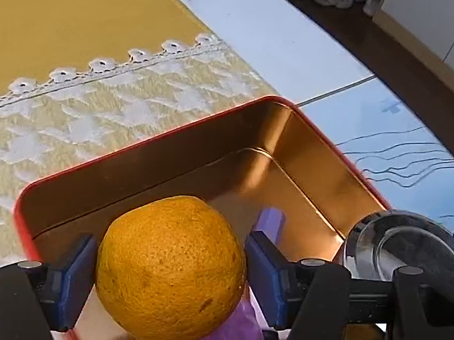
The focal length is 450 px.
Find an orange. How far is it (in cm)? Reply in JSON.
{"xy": [170, 266], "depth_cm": 13.0}
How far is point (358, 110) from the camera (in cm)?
39.5
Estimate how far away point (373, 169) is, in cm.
34.7
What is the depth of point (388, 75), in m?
1.721
